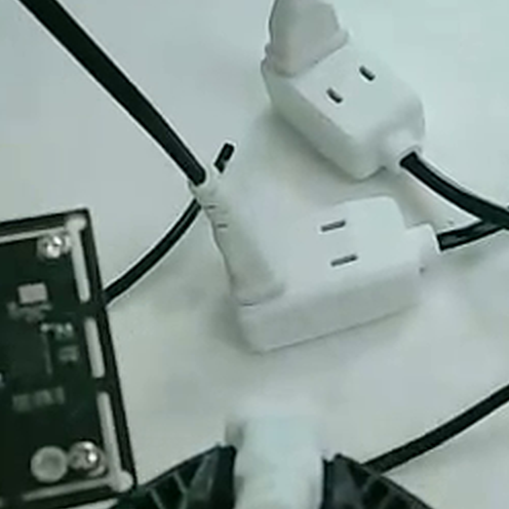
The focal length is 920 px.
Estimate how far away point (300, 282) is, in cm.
25.2
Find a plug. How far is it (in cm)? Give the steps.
Position in the image: (276, 458)
Edge pixels: (235, 489), (321, 489)
Apparent size = 321 - 235 = 86 px
Physical size ≈ 1.2 cm
Distance = focal length × physical size / apparent size = 920 × 1.2 / 86 = 12.8 cm
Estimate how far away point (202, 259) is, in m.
0.286
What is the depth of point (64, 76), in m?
0.340
